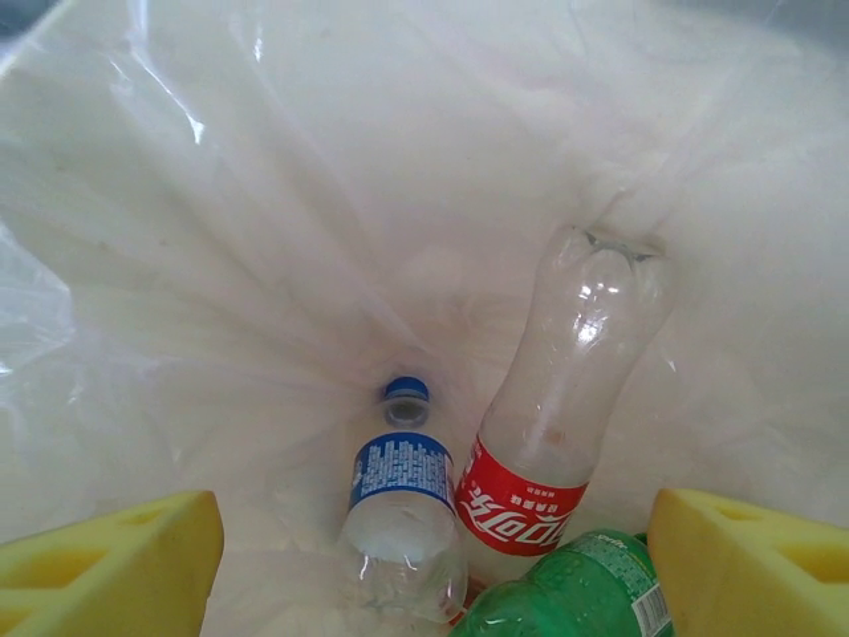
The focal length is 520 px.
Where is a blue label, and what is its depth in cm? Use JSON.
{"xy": [402, 461], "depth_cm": 26.5}
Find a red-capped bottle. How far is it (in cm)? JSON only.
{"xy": [602, 291], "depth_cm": 23.1}
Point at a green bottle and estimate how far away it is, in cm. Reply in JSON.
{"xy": [593, 587], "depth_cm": 22.5}
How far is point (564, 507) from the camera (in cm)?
25.2
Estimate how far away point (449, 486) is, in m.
0.272
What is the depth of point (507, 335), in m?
0.303
